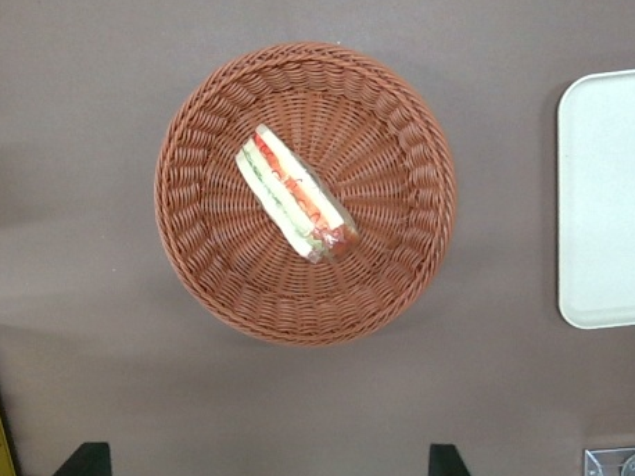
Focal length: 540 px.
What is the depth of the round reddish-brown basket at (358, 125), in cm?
51.7
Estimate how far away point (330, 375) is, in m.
0.62
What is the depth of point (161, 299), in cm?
60.9
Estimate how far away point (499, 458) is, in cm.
64.4
